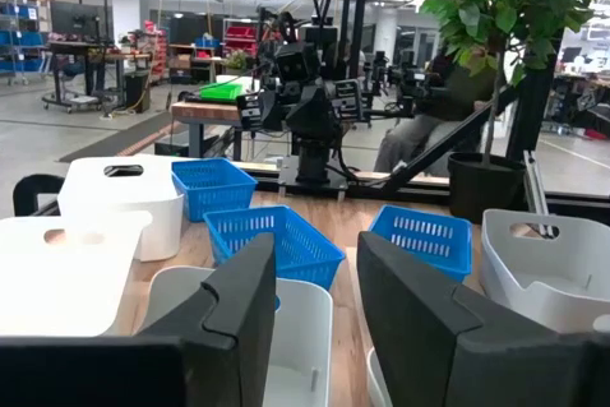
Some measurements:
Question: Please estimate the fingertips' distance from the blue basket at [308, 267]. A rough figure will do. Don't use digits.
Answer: thirty centimetres

